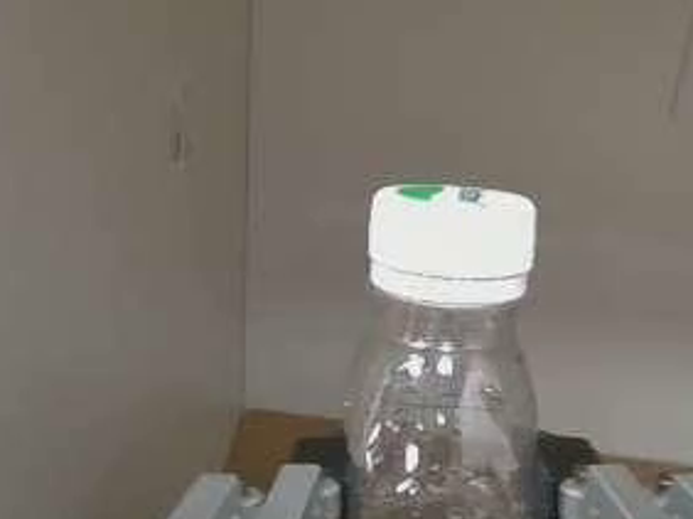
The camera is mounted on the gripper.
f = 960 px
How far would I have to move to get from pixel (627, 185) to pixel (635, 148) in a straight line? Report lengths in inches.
1.1 inches
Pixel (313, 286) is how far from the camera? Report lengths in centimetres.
74.1 centimetres
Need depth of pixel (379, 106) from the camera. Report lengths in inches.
25.9 inches
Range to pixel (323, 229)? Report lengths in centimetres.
71.2 centimetres
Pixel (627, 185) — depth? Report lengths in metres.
0.667 metres
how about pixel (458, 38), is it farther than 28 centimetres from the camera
yes
